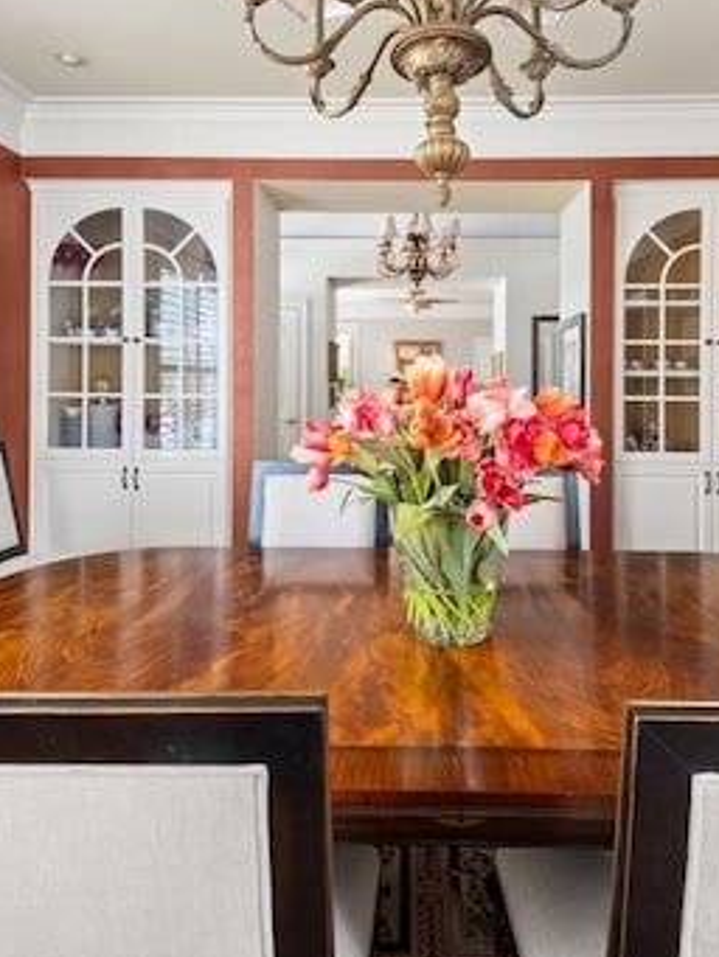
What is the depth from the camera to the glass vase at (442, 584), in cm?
131.7
